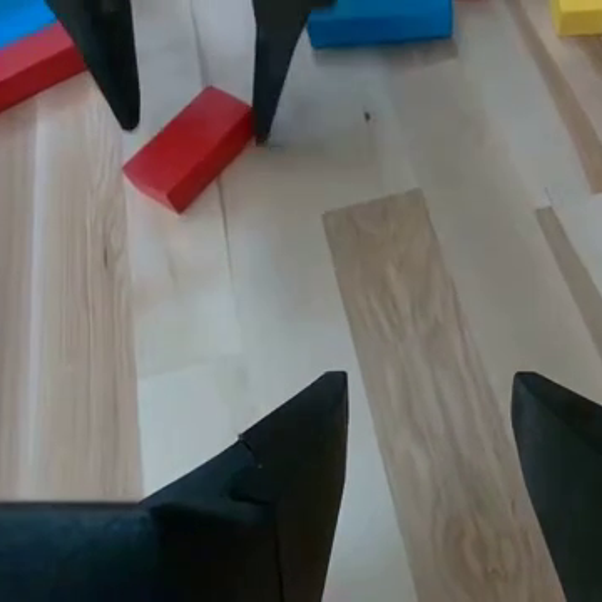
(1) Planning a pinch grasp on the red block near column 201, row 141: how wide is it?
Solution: About 1.3 inches.
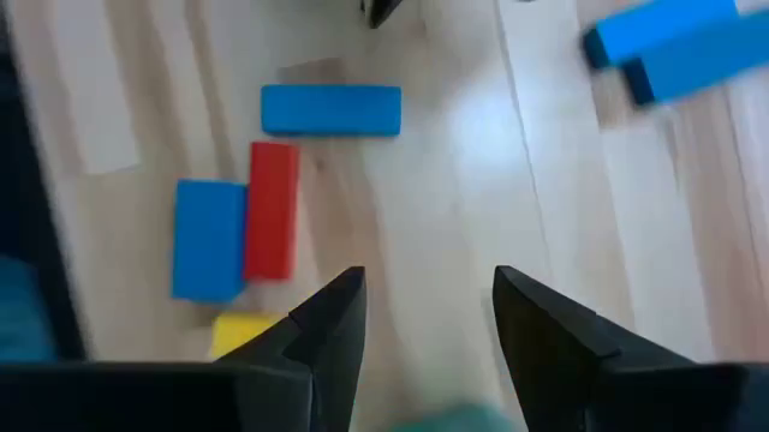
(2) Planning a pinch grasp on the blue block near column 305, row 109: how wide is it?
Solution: About 1.0 inches.
